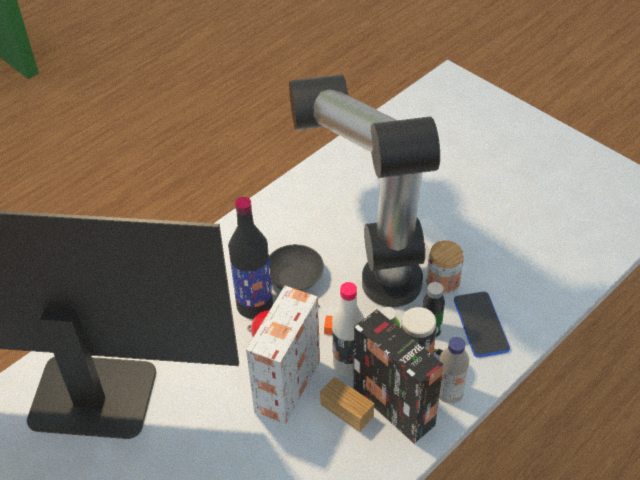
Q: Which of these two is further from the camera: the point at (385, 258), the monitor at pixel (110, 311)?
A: point at (385, 258)
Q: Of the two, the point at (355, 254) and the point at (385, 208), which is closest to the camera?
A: point at (385, 208)
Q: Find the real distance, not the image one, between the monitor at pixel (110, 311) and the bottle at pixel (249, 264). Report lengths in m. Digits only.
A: 0.31
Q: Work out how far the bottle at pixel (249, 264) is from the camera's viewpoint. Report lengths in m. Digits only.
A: 1.82
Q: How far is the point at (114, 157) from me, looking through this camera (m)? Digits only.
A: 3.19
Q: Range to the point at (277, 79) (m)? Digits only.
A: 3.44
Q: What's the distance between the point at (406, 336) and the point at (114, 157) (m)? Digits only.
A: 1.79
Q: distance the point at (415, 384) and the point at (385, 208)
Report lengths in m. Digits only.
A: 0.34
